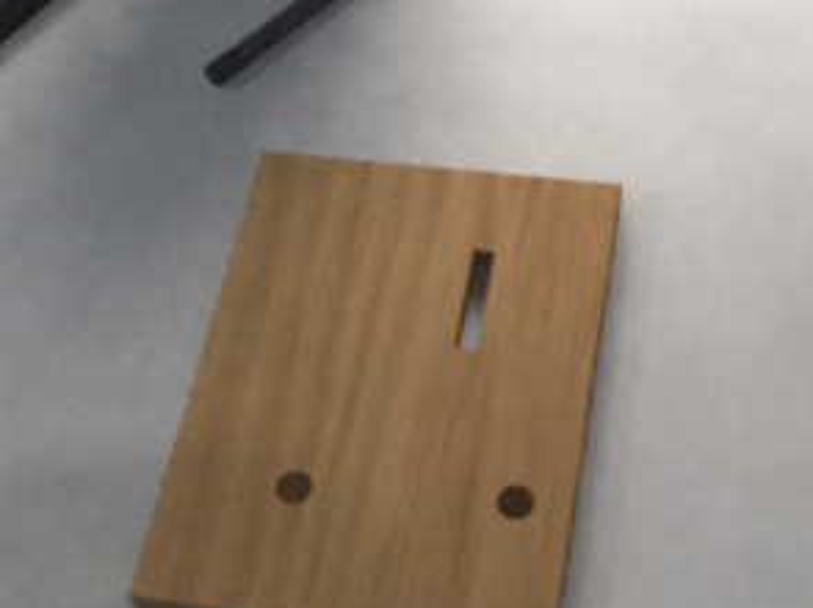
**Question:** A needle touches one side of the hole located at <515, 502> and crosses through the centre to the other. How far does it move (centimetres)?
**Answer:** 1 centimeter

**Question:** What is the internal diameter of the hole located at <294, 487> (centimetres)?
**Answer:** 1 centimeter

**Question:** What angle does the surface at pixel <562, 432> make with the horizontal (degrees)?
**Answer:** 0°

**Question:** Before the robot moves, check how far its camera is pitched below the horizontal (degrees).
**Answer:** 58°

